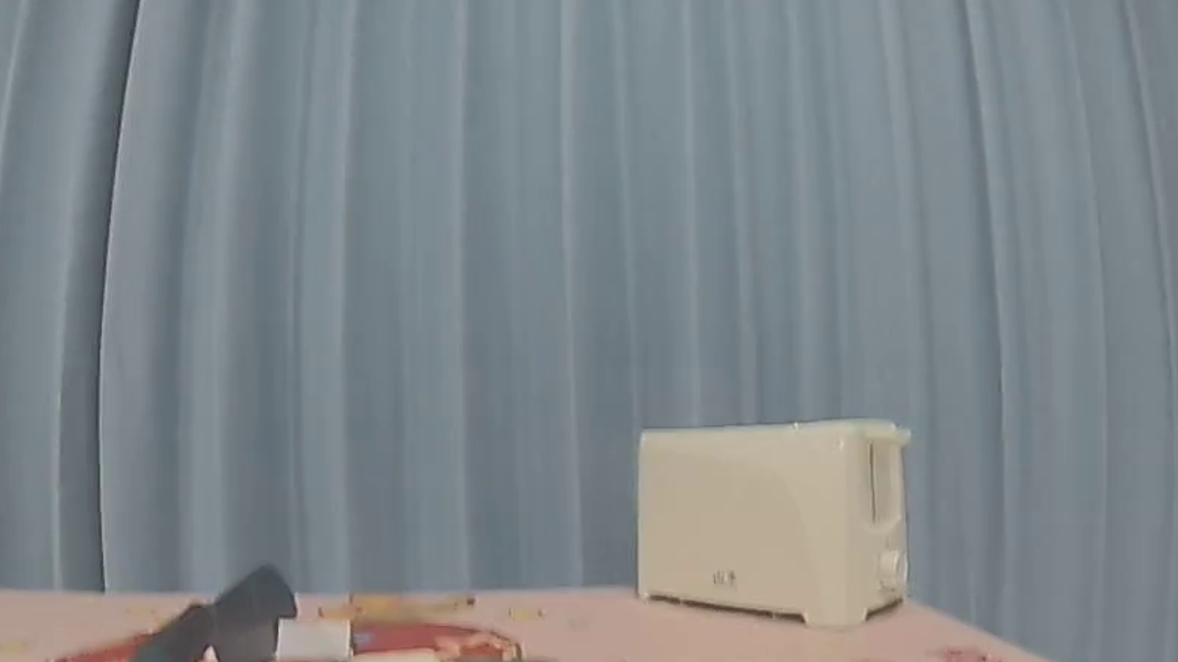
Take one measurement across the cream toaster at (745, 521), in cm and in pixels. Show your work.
True size ≈ 23.7 cm
Edge pixels: (637, 519), (902, 524)
Size in pixels = √((902 - 637)² + (524 - 519)²) = 265 px
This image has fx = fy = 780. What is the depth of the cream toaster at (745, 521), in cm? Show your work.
Distance = focal length × true size / size in pixels = 780 × 23.7 / 265 = 69.8 cm
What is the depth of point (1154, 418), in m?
1.390
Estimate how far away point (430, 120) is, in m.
1.260
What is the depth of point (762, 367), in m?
1.326
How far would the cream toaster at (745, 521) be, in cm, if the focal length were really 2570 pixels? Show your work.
Distance = focal length × true size / size in pixels = 2570 × 23.7 / 265 = 229.8 cm
